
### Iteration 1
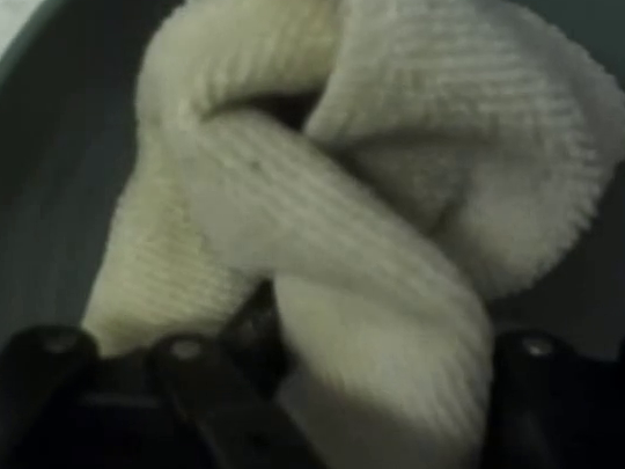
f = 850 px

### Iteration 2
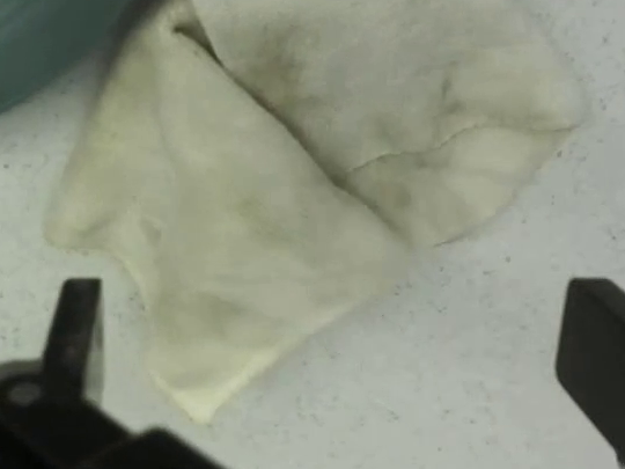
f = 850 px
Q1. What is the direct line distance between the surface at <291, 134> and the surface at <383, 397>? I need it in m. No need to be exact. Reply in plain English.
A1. Roughly 0.18 metres.

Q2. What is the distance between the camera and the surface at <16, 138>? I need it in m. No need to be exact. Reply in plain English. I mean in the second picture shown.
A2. 0.31 metres or so.

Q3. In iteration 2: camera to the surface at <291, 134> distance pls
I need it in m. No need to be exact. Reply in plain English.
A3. Around 0.30 metres.

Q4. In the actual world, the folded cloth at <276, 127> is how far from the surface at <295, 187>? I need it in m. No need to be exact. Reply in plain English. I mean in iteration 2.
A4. They're about 0.02 metres apart.

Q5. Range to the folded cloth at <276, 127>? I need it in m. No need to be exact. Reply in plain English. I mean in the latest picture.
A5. Its depth is about 0.29 metres.

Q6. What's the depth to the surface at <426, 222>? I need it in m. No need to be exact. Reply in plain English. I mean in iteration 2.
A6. Estimated at 0.35 metres.

